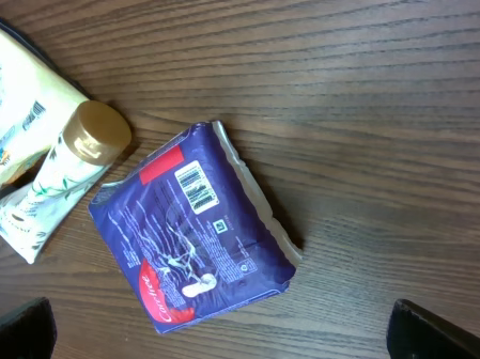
[request] Which side of the packet located at (4, 128) is the inner side, facing the purple pack, in the image, left or right?
[reply] right
[request] Suppose the packet located at (4, 128) and the purple pack swapped positions. From the camera's view, which side of the packet located at (4, 128) would the purple pack sit on, left or right?
[reply] left
